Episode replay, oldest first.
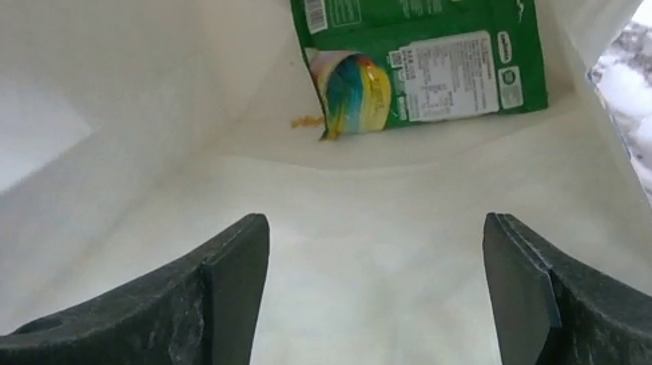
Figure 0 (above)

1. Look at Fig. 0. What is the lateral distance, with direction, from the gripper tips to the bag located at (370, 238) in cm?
left: 1.0 centimetres
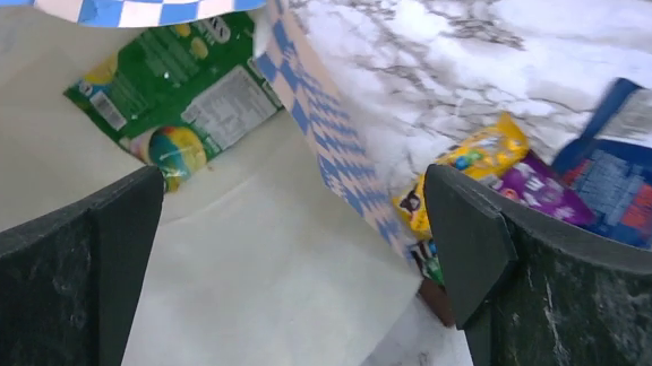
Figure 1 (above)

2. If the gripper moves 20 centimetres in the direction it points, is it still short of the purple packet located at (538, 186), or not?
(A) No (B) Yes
(A)
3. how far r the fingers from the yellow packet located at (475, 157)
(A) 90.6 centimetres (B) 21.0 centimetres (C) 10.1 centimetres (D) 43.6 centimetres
(B)
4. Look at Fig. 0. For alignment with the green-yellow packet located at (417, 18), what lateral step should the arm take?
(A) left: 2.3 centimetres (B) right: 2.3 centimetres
(B)
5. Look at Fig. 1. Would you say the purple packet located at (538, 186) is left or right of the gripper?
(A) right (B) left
(A)
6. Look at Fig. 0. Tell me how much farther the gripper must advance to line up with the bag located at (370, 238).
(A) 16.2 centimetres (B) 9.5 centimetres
(B)
